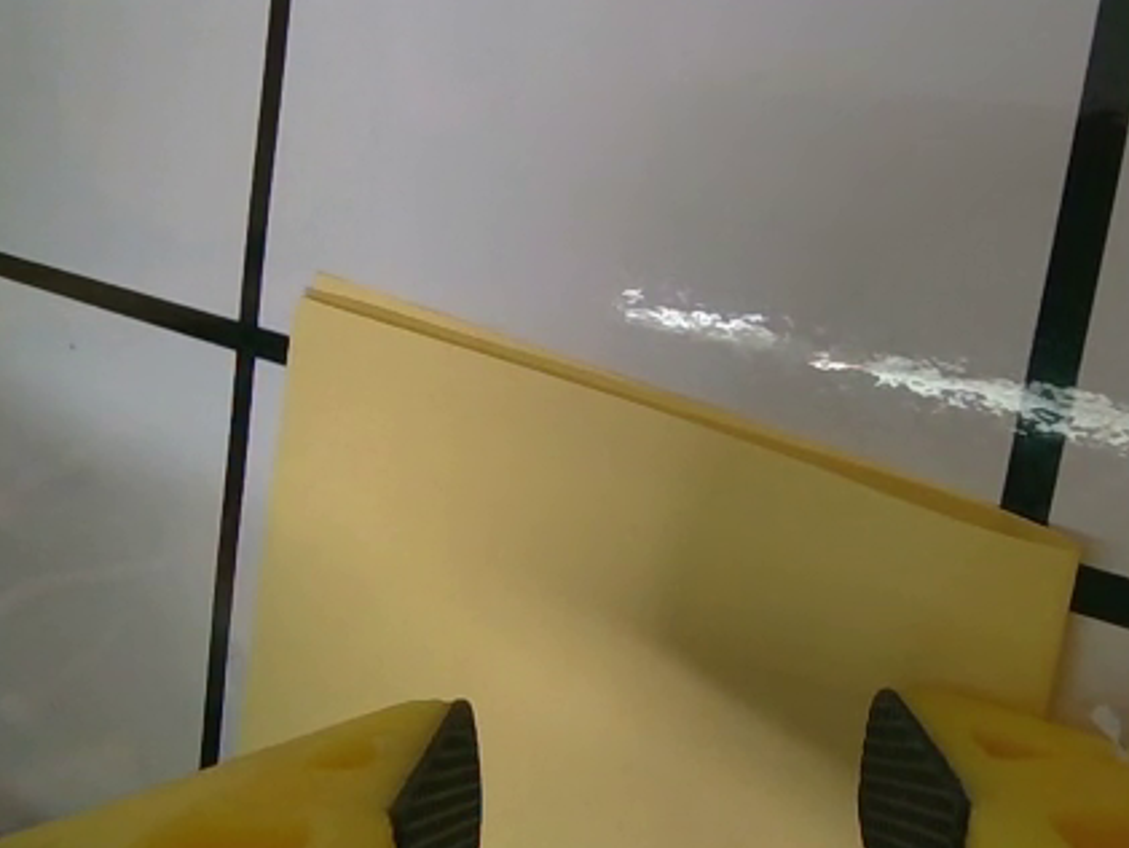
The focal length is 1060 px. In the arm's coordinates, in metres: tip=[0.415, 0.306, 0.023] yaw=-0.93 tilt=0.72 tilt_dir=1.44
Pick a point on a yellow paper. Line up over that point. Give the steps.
Yellow paper: pixel (669, 597)
Where the gripper would land: (729, 720)
Gap right in the picture ≈ -0.006 m
Gap up in the picture ≈ 0.011 m
Picture right, in the arm's axes = (cos(yaw), sin(yaw)) = (cos(-0.93), sin(-0.93)) = (0.598, -0.802)
Picture up, in the arm's axes = (-sin(yaw), cos(yaw)) = (0.802, 0.598)
Move = gap right × picture right + gap up × picture up = -0.006 × (0.598, -0.802) + 0.011 × (0.802, 0.598) = (0.005, 0.011) m
Goal = tip + move = (0.415, 0.306) + (0.005, 0.011) = (0.420, 0.317) m
Distance to move = √(0.005² + 0.011²) = 0.012 m
Lined up to begin with (within 0.02 m)? 0.012 < 0.02, so yes
